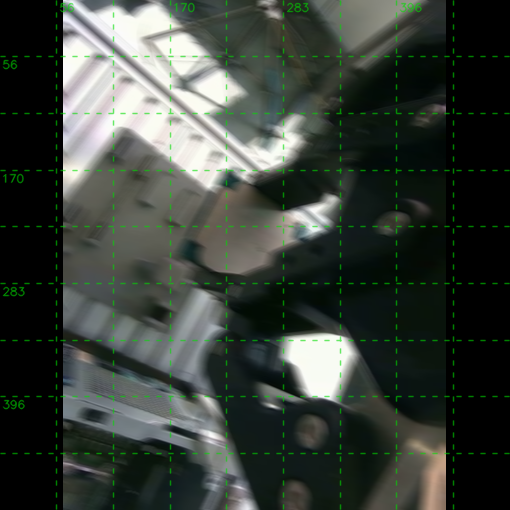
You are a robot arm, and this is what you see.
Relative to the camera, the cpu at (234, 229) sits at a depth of 13.7 cm.
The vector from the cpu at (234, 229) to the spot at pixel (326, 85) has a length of 168.0 cm.
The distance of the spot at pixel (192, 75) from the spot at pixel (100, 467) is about 140.0 cm.
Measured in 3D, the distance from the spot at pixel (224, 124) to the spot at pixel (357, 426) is 149.5 cm.
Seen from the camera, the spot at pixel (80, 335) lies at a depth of 40.6 cm.
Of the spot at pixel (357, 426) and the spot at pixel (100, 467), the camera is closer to the spot at pixel (357, 426).
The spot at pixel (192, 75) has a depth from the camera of 133.4 cm.
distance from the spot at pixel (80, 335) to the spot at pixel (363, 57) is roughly 150.7 cm
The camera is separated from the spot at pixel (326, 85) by 154.9 cm.
